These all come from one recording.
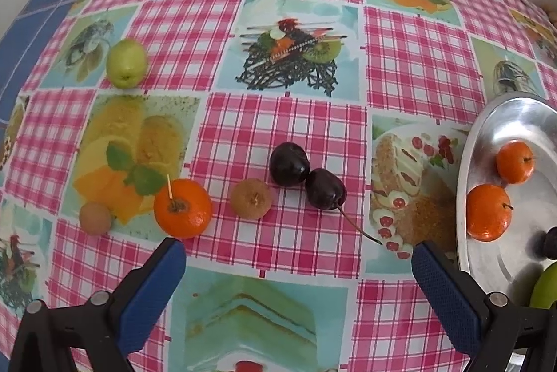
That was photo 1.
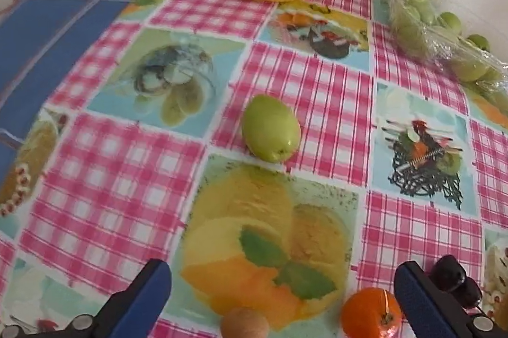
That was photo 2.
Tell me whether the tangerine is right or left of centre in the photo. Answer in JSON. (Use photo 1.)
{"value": "left"}
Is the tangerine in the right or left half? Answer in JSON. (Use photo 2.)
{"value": "right"}
